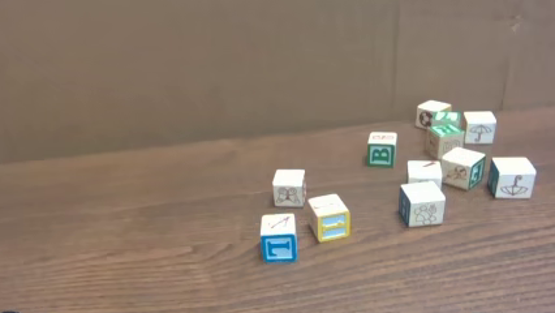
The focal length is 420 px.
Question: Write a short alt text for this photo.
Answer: Toy alphabet blocks are scattered on a brown wood-grain surface in front of a plain brown backdrop.

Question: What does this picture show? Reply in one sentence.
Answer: It shows a number of small toy blocks with letters and pictures on their faces, spread over a brown wood-grain surface, with more of them gathered on the right side.

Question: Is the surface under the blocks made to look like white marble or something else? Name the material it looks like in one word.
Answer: Wood

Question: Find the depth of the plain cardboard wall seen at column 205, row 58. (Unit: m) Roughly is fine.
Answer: ~0.60 m

